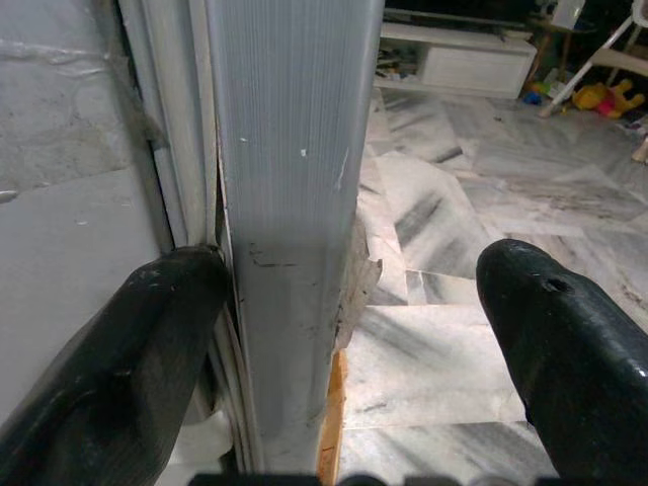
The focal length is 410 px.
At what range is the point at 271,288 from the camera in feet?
0.34

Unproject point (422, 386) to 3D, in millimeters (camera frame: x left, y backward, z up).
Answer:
(-216, -922, -324)

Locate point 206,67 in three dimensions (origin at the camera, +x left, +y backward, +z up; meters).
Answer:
(0.022, -0.074, 0.031)

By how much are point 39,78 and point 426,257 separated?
1210 mm

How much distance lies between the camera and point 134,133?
0.08 metres

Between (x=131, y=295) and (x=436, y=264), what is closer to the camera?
(x=131, y=295)

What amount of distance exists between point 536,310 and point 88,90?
0.297 ft

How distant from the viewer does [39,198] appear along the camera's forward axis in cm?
8.1

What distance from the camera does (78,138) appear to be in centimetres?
7.8

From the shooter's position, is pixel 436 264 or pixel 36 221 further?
pixel 436 264

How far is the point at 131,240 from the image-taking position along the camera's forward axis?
0.10 metres

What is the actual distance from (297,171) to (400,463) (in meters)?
0.86

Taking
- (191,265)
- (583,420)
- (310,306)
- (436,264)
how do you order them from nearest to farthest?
(583,420) → (191,265) → (310,306) → (436,264)

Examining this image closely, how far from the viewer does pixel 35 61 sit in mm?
66

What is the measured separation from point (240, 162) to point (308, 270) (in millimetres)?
33

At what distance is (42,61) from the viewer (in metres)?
0.07

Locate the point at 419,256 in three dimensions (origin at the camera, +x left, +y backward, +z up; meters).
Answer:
(-0.278, -1.226, -0.043)

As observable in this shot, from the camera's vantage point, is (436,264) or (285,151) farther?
(436,264)

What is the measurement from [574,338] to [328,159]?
0.05 meters

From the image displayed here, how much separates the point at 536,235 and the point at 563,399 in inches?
57.47

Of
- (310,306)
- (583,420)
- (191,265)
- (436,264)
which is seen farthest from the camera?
(436,264)

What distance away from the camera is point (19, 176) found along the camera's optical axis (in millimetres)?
78

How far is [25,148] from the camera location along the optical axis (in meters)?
0.08
